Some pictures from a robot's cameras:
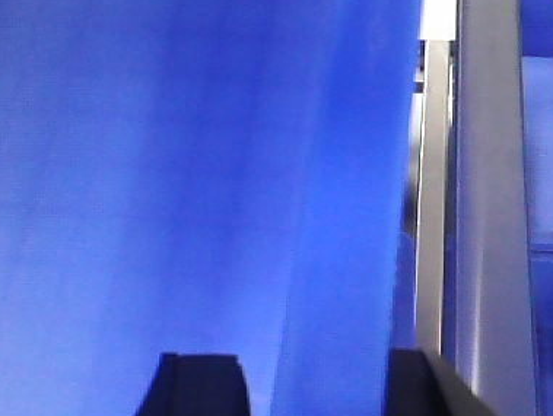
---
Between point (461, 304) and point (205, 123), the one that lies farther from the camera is point (461, 304).
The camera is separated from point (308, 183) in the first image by 12cm.
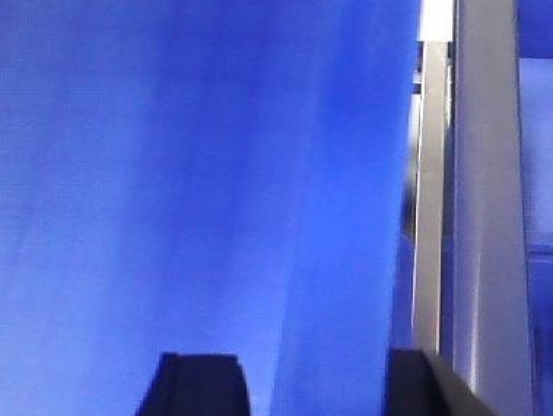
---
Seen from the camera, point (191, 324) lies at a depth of 27cm.
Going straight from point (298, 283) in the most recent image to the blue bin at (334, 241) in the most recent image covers 1cm.
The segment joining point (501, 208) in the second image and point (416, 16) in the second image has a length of 27cm.
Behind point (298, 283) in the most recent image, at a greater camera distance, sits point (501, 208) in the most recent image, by 28cm.
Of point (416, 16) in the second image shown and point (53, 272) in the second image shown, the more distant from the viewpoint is point (53, 272) in the second image shown.
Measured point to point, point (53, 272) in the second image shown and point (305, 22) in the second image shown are 15cm apart.
